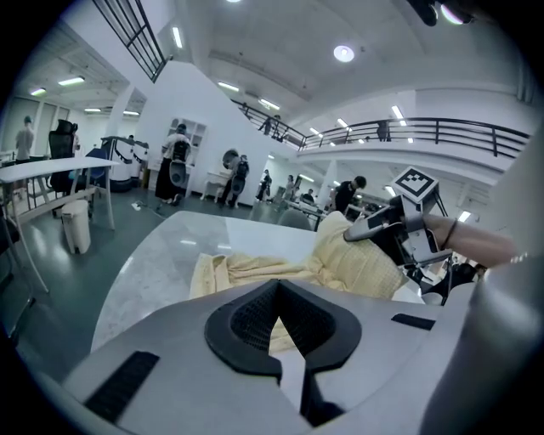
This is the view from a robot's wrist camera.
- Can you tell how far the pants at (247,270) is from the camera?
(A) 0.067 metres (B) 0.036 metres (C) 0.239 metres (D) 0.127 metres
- (C)
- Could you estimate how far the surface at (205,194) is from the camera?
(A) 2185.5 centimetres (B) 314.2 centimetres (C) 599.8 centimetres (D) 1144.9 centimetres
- (B)
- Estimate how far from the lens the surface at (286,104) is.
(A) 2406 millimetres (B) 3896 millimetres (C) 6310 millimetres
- (C)
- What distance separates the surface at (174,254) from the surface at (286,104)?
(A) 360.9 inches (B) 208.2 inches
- (A)
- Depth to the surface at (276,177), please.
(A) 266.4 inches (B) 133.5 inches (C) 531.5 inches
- (A)
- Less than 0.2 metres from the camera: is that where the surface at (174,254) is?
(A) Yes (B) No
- (B)
